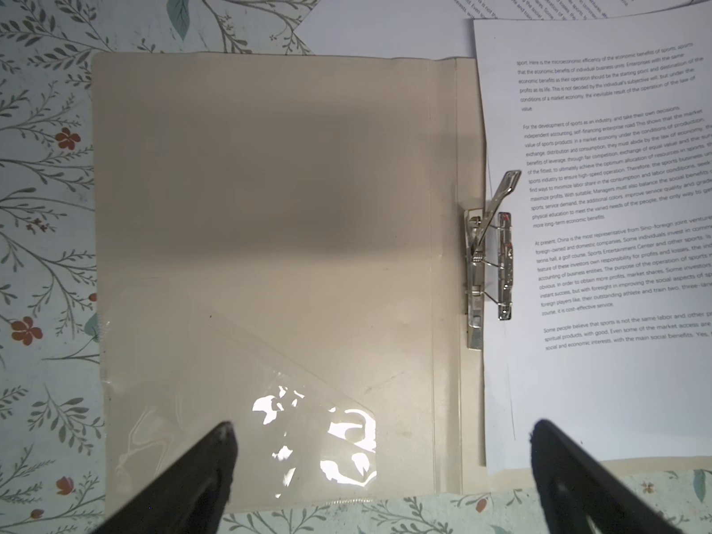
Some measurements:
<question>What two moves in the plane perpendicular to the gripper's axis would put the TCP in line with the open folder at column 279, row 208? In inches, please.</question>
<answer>The gripper should go 3 inches left and 1 inch up.</answer>
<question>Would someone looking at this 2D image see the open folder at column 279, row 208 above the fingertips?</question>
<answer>Yes.</answer>
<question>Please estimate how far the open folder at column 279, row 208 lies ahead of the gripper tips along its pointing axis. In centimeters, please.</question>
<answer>About 15 centimeters.</answer>
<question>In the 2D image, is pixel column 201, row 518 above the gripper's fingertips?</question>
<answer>No.</answer>
